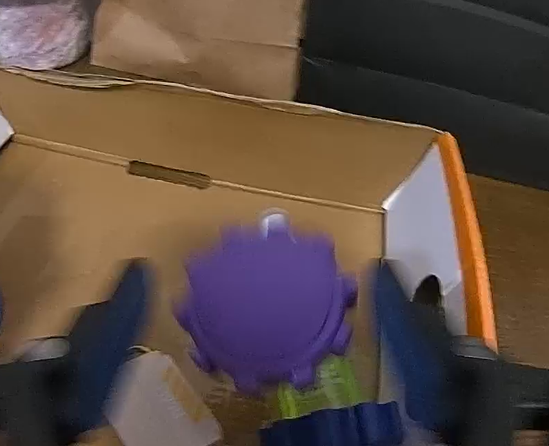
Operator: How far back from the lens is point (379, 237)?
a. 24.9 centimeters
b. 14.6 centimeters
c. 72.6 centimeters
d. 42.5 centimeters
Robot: a. 24.9 centimeters
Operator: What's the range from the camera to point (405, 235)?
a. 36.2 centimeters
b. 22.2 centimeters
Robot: b. 22.2 centimeters
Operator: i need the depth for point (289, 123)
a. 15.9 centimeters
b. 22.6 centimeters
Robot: b. 22.6 centimeters
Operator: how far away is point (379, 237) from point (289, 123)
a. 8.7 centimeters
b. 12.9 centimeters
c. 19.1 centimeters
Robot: a. 8.7 centimeters
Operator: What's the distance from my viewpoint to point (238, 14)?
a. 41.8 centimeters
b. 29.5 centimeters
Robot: b. 29.5 centimeters
